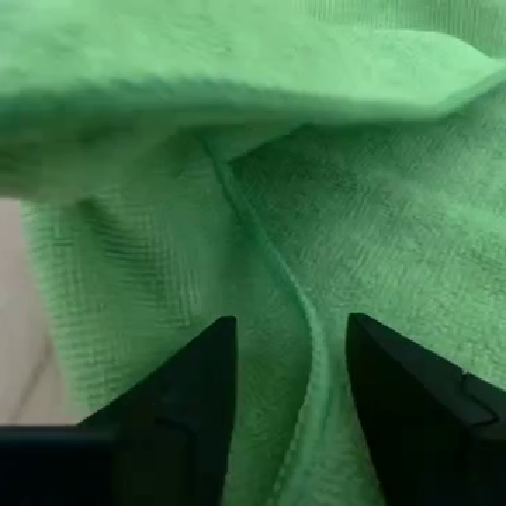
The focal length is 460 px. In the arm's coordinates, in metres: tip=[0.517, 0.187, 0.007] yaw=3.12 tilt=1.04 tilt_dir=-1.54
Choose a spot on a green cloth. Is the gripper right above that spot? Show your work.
Green cloth: pixel (293, 163)
Going straight down, the gripper lands at: (290, 341)
Offset right in the picture ≈ 0.005 m
Offset up in the picture ≈ 0.064 m
Picture right, in the arm's axes = (cos(yaw), sin(yaw)) = (cos(3.12), sin(3.12)) = (-1.000, 0.022)
Picture up, in the arm's axes = (-sin(yaw), cos(yaw)) = (-0.022, -1.000)
Move = offset right × picture right + offset up × picture up = 0.005 × (-1.000, 0.022) + 0.064 × (-0.022, -1.000) = (-0.006, -0.064) m
New position = tip + move = (0.517, 0.187) + (-0.006, -0.064) = (0.511, 0.123) m
Length of the move = √((-0.006)² + (-0.064)²) = 0.064 m
Lined up (within 0.02 m)? 0.064 ≥ 0.02, so no
